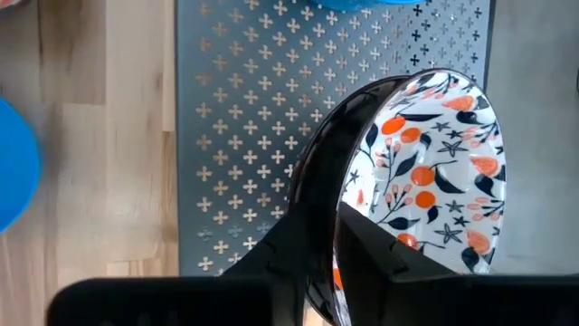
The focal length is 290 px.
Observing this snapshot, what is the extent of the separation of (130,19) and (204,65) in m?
0.068

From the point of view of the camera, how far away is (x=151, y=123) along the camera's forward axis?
26.2cm

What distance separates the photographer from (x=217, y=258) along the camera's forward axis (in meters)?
0.296

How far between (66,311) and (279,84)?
0.947 ft

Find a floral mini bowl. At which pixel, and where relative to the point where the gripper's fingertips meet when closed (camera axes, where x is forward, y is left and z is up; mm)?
(434,173), offset (56, -69, 14)

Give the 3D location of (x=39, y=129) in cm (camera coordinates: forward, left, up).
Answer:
(23.1, 20.4, 2.8)

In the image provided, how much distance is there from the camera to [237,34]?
11.17 inches

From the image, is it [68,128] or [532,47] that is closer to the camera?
[68,128]

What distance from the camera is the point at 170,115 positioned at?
267 millimetres

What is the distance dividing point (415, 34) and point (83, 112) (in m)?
0.373

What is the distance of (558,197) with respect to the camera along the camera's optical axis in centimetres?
201.3

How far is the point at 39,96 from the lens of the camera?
0.229 m

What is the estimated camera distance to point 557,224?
2.033 m

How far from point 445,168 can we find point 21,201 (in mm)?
272

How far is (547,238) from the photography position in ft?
6.560

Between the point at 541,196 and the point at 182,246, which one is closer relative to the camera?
the point at 182,246

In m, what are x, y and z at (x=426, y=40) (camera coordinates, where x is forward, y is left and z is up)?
(0.376, -0.170, 0.161)

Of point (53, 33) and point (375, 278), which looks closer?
point (375, 278)
